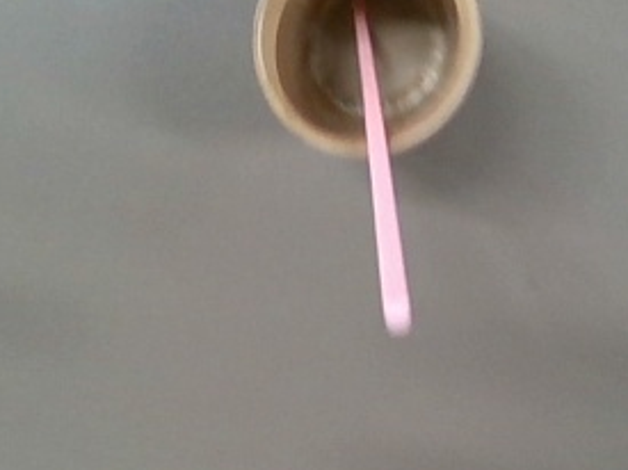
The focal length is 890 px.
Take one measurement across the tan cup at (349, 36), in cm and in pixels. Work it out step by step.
Actual size ≈ 8.7 cm
Edges: (254, 36), (480, 36)
Size in the image = 480 − 254 = 226 px
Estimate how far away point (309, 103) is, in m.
0.377
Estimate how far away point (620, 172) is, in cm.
44.1
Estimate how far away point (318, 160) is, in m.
0.445
